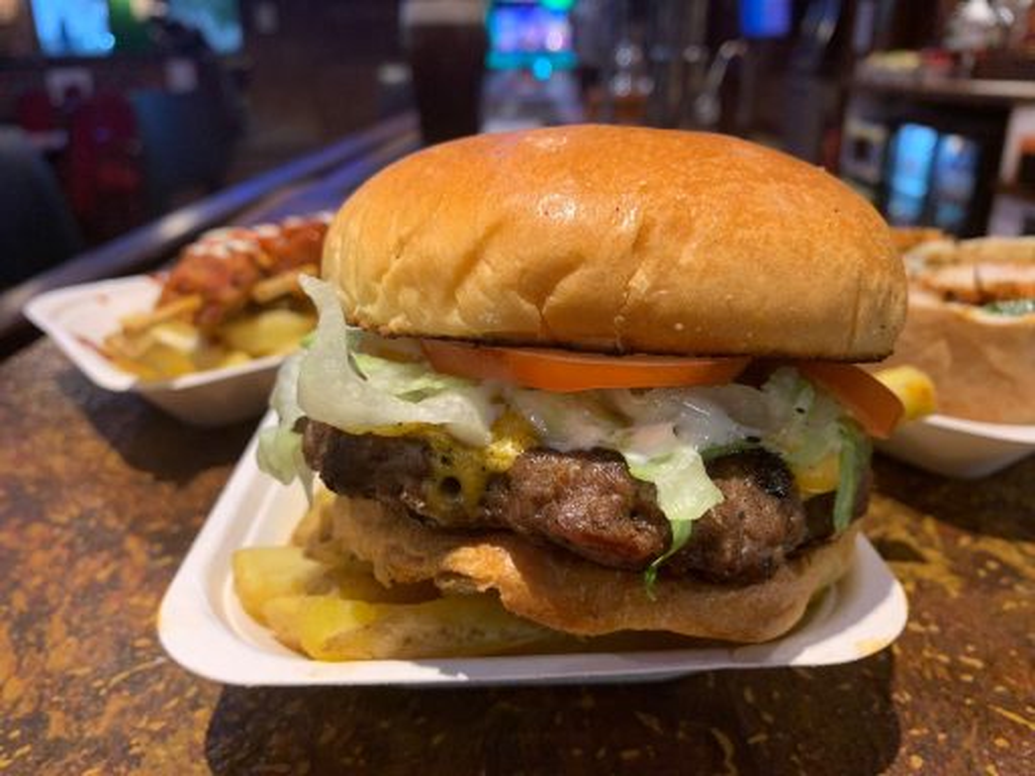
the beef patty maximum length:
106 millimeters.
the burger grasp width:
120 millimeters.
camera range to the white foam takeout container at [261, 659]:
235 millimeters.
